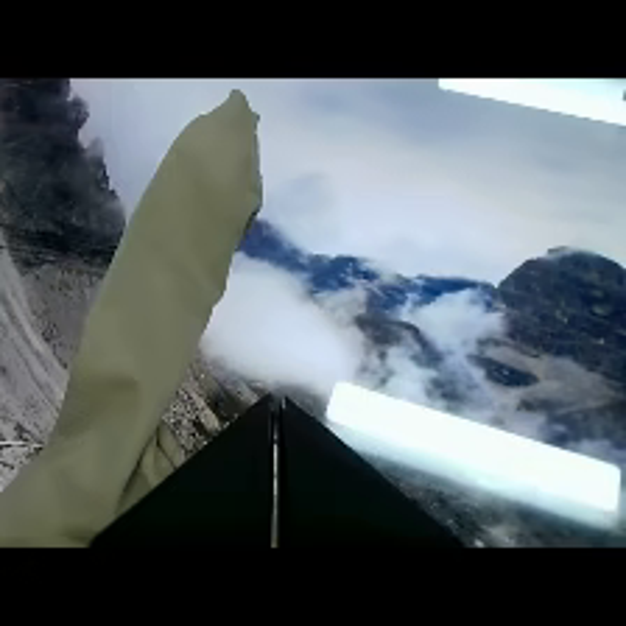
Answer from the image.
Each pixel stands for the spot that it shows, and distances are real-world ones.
Straight-line distance, the spot at pixel (171, 110) to the spot at pixel (306, 250): 19.5 centimeters.
The camera depth at the spot at pixel (347, 104) is 62.6 centimeters.
From where the picture was taken, the spot at pixel (138, 99) is about 64.7 centimeters away.
The distance separating the spot at pixel (138, 99) and the spot at pixel (353, 102) is roughly 21.6 centimeters.
The Euclidean distance from the spot at pixel (403, 146) to the spot at pixel (454, 163) measures 5.1 centimeters.
The z-distance from the camera to the spot at pixel (306, 250) is 64.1 centimeters.
In this image, the depth of the spot at pixel (171, 110) is roughly 64.4 centimeters.
The camera depth at the spot at pixel (403, 146) is 61.6 centimeters.
